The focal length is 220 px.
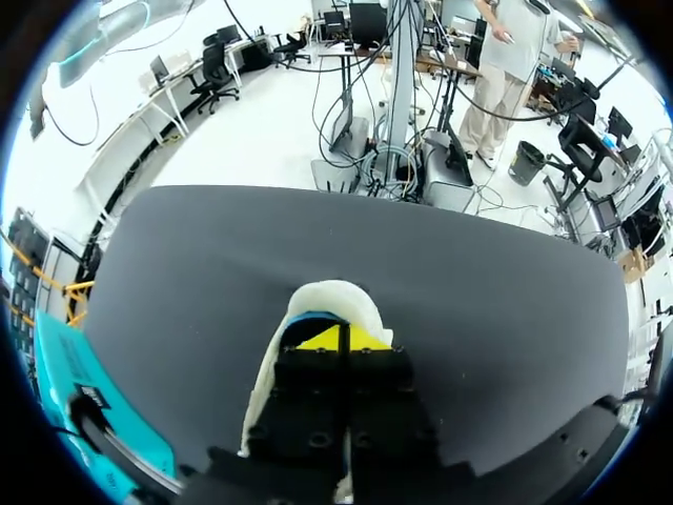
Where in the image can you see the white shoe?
(327, 305)

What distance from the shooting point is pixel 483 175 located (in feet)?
4.233

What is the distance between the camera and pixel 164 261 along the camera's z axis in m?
0.261

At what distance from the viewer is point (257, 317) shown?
217mm

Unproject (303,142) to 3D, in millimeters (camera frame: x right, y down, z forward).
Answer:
(-288, -821, 1571)

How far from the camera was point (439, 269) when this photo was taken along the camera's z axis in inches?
8.93

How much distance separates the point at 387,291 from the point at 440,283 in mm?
59

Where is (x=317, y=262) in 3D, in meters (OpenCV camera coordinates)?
(-0.026, 0.015, 0.243)

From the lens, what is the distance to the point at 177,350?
0.649 ft

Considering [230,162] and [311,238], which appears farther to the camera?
[230,162]

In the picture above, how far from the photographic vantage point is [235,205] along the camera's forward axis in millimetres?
296

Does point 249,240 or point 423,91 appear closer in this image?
point 249,240

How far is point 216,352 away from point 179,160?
95.37 inches

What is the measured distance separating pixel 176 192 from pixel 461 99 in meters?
2.966

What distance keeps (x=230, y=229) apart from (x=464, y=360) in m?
0.322

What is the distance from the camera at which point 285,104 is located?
1984mm

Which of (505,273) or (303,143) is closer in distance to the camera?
(505,273)

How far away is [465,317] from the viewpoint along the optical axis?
199 millimetres
